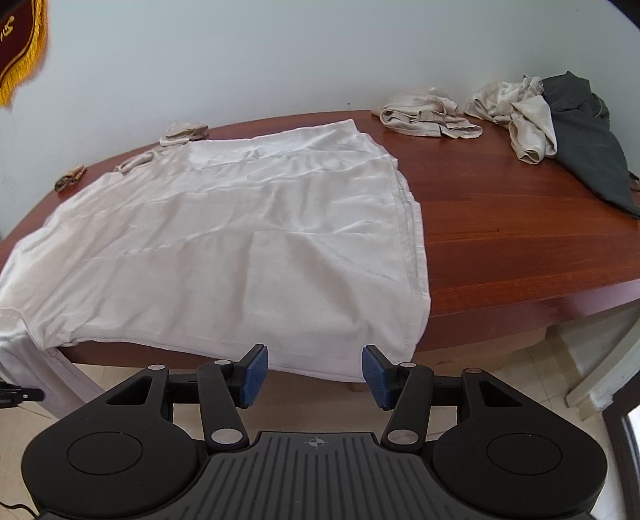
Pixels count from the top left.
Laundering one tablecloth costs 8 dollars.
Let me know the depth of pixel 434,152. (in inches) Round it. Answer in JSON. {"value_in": 18}
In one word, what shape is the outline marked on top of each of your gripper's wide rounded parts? Circle
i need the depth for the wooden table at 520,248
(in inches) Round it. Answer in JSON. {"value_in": 11}
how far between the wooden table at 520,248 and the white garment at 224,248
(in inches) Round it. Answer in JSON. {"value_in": 12}
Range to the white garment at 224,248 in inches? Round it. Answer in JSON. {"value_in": 11}
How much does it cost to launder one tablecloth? 8 dollars
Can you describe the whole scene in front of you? A large white piece of fabric is spread over the left side of a reddish-brown wooden table and hangs over its edge. Some cream cloths and a dark grey one lie towards the back right, against a pale wall. My black gripper is at the bottom of the view, above a light tiled floor.
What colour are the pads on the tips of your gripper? Blue
